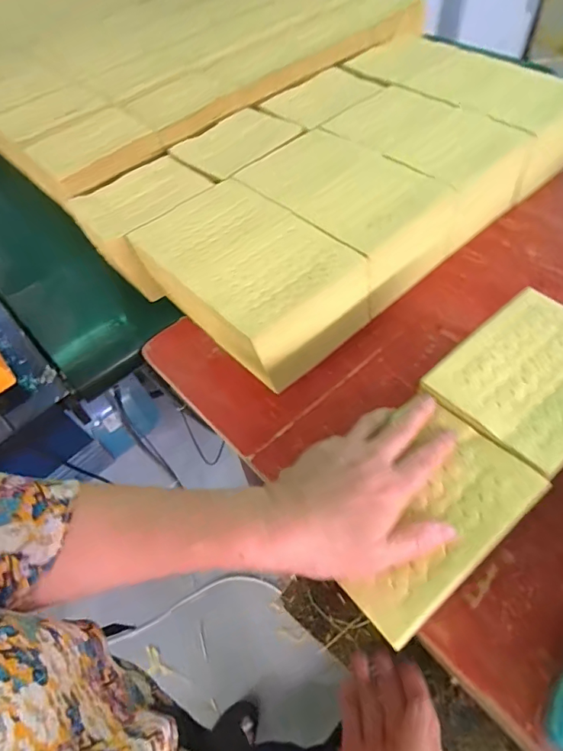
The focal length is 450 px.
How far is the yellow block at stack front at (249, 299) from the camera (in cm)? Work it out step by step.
Endpoints: (184, 203), (340, 346)
Real size: about 26.0 cm
Size in the image = sqrt((340 - 184)^2 + (346 - 203)^2) = 212 px
Depth = focal length * real size / size in the image = 450 * 26.0 / 212 = 55.2 cm
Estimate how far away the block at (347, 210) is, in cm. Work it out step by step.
Endpoints: (291, 140), (426, 274)
Real size: about 26.0 cm
Size in the image = sqrt((426 - 291)^2 + (274 - 140)^2) = 190 px
Depth = focal length * real size / size in the image = 450 * 26.0 / 190 = 61.6 cm
